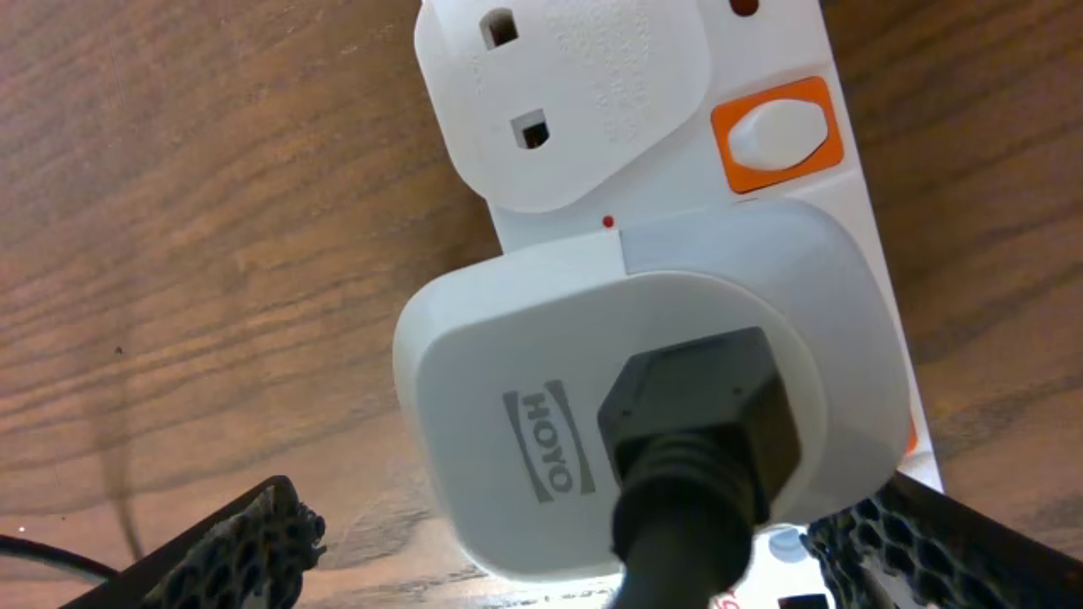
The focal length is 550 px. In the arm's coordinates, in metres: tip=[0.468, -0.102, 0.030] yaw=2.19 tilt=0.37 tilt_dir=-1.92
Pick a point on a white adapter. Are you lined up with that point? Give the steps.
White adapter: pixel (645, 124)
Spot straight below the gripper: (534, 503)
Offset right in the image ~ 0.016 m
Offset up in the image ~ 0.064 m
Image right, in the arm's axes = (cos(yaw), sin(yaw)) = (cos(2.19), sin(2.19)) = (-0.580, 0.814)
Image up, in the arm's axes = (-sin(yaw), cos(yaw)) = (-0.814, -0.580)
Move = offset right * image right + offset up * image up = 0.016 * (-0.580, 0.814) + 0.064 * (-0.814, -0.580) = (-0.061, -0.024) m
Goal = tip + move = (0.468, -0.102) + (-0.061, -0.024) = (0.407, -0.126) m
Length of the move = sqrt((-0.061)**2 + (-0.024)**2) = 0.066 m
Lined up (within 0.02 m)? 0.066 >= 0.02, so no
